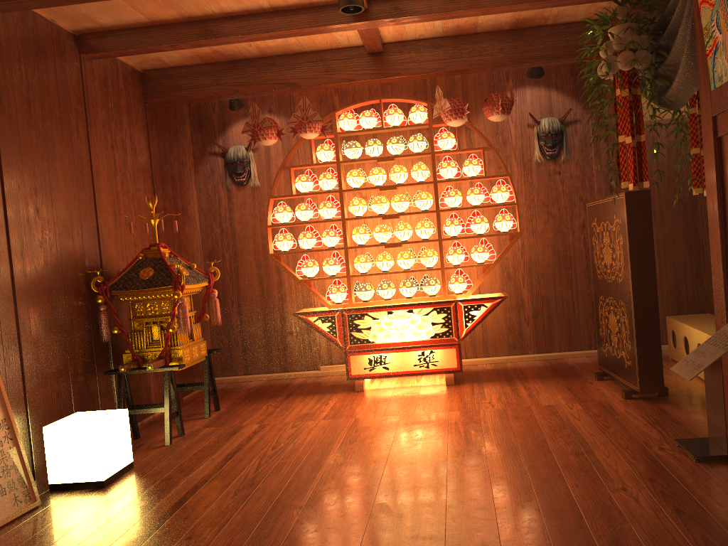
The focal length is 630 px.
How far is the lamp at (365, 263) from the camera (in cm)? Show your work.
Edge pixels: (356, 269), (371, 255)
Actual span ~ 16.1 cm
Span in the image = sqrt((371 - 356)**2 + (269 - 255)**2) = 21 px
Distance = focal length * actual span / span in the image = 630 * 16.1 / 21 = 483.0 cm
